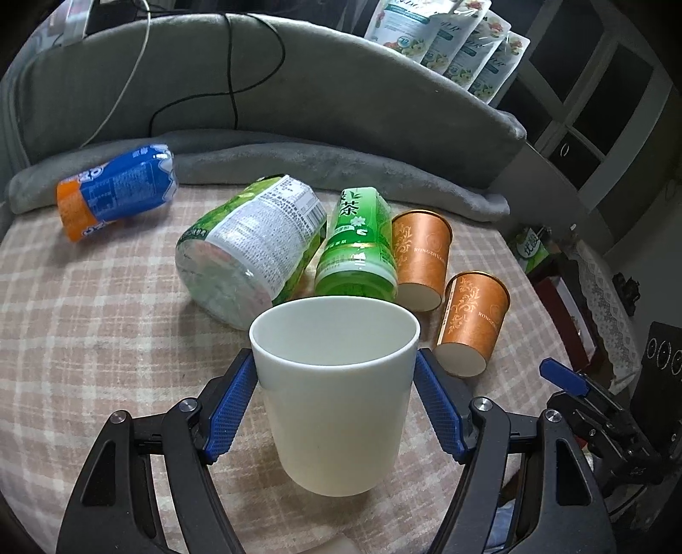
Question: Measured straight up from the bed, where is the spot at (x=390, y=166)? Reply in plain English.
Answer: Its height is 0.046 metres.

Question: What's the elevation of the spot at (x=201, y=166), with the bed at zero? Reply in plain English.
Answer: It's 0.028 metres up.

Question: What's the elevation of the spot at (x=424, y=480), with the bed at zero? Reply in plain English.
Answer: It's 0.000 metres up.

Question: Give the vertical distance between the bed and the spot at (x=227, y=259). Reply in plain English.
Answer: It's 0.076 metres up.

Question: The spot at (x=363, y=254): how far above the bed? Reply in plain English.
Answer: It's 0.061 metres up.

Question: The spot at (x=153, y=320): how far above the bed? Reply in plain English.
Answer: Its height is 0.000 metres.

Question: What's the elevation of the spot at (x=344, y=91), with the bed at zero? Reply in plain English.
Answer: It's 0.123 metres up.

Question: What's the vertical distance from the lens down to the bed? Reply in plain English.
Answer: The camera is at 0.187 metres.

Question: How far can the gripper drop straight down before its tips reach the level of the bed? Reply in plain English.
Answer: The drop is 0.068 metres.

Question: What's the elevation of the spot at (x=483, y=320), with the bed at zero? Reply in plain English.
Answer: It's 0.058 metres up.

